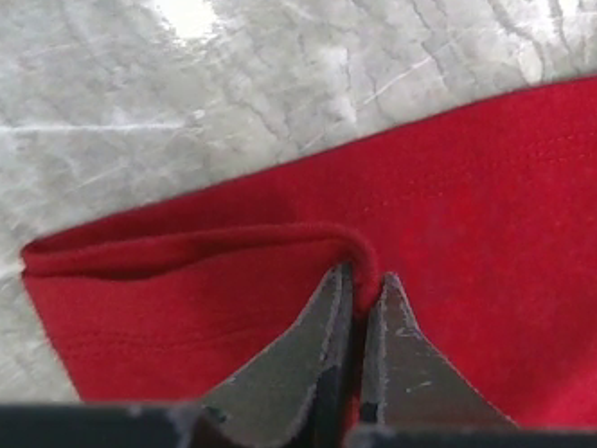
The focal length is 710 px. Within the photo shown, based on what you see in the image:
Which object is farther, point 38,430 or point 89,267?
point 89,267

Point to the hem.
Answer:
(358, 259)

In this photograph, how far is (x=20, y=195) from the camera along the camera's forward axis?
0.606 feet

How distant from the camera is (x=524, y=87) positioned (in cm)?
21.1

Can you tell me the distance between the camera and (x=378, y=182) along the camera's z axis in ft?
0.668

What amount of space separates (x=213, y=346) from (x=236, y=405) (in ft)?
0.382

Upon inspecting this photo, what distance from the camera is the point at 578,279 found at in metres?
0.218

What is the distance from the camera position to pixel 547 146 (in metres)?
0.208

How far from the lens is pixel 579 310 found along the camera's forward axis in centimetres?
22.1

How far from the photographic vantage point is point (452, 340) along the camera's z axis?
0.727 ft

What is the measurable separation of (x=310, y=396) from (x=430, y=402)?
0.046ft

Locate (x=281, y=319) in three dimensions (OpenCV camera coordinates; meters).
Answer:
(-0.004, 0.026, 0.193)

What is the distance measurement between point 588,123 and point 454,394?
0.152 meters

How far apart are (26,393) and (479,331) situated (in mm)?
132

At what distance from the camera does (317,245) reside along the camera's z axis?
0.621 ft

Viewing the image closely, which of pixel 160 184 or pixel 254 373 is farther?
pixel 160 184

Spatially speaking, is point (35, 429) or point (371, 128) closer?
point (35, 429)

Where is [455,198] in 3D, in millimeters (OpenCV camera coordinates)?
(48, -8, 209)
